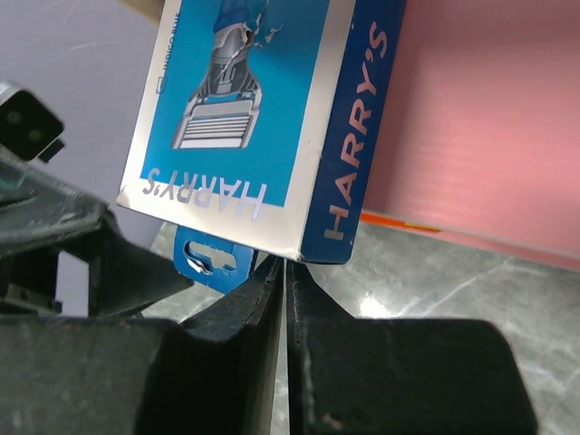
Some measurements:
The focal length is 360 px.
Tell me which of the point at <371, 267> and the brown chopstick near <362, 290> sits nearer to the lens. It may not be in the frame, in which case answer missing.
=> missing
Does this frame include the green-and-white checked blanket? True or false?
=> False
